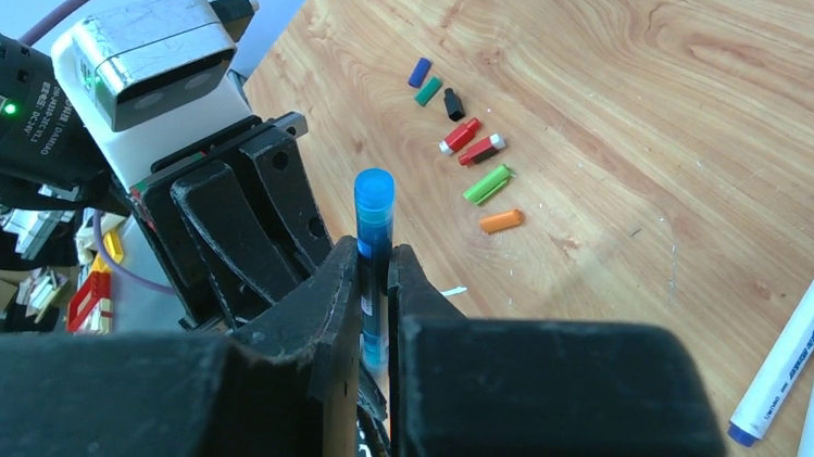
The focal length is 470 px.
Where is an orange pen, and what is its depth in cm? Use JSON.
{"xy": [508, 218], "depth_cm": 35.4}
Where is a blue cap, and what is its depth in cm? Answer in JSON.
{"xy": [735, 430], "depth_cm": 2.9}
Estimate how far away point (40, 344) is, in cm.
3.3
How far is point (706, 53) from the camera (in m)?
0.305
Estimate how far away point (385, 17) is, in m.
0.568
